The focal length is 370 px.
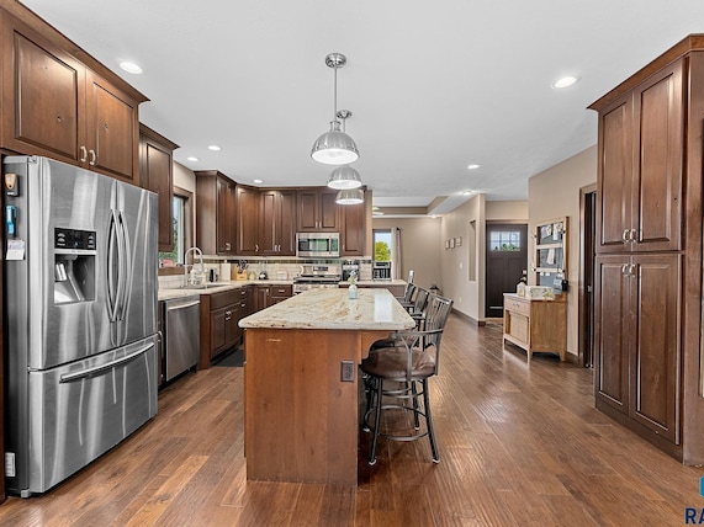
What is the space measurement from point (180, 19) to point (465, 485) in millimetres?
2957

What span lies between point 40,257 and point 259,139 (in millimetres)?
2484

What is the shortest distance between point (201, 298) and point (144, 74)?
237cm

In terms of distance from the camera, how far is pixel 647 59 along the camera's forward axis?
241 centimetres

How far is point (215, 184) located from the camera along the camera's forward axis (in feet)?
17.3

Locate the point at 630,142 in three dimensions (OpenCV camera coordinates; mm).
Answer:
(2019, -882, 2712)

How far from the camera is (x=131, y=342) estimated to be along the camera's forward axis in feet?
8.04

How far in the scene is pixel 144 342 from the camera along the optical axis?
103 inches

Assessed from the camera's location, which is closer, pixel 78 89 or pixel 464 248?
pixel 78 89

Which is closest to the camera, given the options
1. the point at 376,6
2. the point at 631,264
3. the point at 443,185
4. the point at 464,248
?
the point at 376,6

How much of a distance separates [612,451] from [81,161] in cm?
385

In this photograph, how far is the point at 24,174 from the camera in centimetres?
183

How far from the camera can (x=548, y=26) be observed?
2.05 meters

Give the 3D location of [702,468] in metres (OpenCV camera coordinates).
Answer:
(2.07, 1.21, 2.22)

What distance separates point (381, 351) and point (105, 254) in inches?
73.5

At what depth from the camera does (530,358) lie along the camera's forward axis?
460 centimetres

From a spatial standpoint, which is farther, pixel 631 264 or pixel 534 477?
pixel 631 264

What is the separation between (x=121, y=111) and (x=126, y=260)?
3.76 ft

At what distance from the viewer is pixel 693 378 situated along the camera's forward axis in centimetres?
227

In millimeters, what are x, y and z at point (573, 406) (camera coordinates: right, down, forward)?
(1873, 1213, 3152)

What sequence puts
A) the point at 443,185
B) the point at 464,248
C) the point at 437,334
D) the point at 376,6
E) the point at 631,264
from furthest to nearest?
the point at 464,248 → the point at 443,185 → the point at 631,264 → the point at 437,334 → the point at 376,6

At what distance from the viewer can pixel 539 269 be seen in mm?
5289
